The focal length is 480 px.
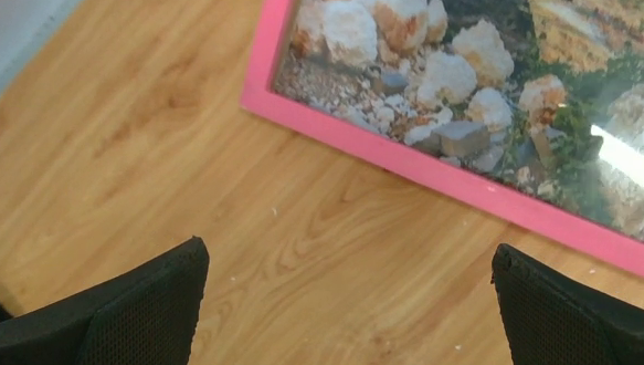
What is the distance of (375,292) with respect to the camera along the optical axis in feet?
1.172

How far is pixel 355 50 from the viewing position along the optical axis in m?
0.363

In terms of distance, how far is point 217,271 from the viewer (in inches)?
15.62

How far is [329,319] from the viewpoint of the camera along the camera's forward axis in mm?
364

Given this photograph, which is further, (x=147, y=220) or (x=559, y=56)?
(x=147, y=220)

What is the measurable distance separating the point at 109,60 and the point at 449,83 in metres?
0.317

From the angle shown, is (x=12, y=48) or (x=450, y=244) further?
(x=12, y=48)

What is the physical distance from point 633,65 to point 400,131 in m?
0.159

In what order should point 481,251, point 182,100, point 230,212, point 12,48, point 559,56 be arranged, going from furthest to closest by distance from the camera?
point 12,48 → point 182,100 → point 230,212 → point 481,251 → point 559,56

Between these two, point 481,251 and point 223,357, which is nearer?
point 481,251

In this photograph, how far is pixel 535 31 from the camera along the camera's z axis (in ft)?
1.036

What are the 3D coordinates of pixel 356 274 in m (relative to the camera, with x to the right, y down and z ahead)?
(0.027, 0.071, 0.363)

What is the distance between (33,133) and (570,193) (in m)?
0.476

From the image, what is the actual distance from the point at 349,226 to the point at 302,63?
0.134 meters

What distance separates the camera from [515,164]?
32.6 centimetres

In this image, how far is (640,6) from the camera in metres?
0.292

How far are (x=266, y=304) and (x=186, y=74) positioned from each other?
214 mm

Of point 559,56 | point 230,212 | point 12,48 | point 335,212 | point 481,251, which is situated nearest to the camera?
point 559,56

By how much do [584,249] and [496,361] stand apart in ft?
0.324

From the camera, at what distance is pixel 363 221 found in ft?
1.205

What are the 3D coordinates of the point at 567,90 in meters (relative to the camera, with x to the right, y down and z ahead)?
(0.164, -0.062, 0.310)

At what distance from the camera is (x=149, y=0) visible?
457 millimetres

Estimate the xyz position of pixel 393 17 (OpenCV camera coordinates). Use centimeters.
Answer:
(5.3, -12.1, 34.9)
